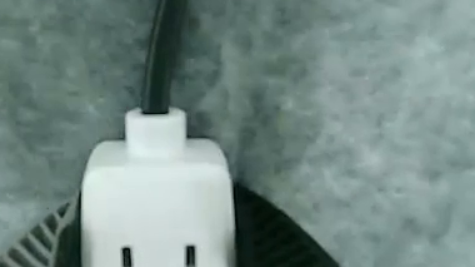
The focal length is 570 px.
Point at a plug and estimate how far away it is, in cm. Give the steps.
Position in the image: (156, 214)
Edges: (83, 251), (233, 248)
Apparent span = √((233 - 83)² + (251 - 248)²) = 150 px
Actual span ≈ 2.7 cm
Distance = focal length · actual span / apparent span = 570 · 2.7 / 150 = 10.3 cm
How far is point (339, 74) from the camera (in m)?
0.11
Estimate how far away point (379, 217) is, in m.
0.12
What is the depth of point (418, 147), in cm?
11.7
